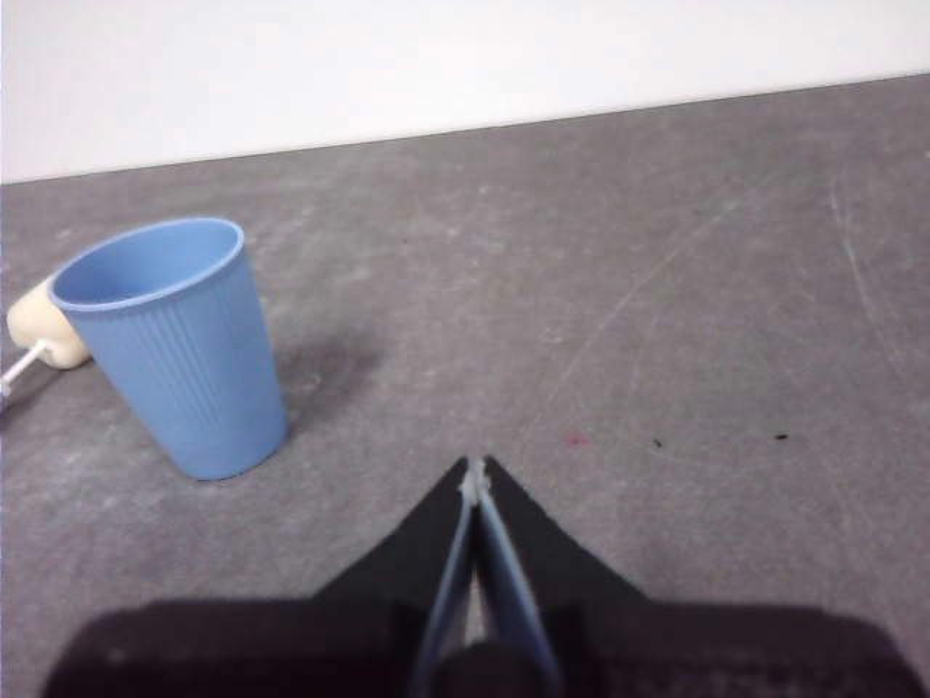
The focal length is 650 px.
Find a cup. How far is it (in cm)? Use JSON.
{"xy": [160, 298], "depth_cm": 24.1}
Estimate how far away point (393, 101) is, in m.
0.73
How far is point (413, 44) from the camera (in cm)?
69.2
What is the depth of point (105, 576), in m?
0.28
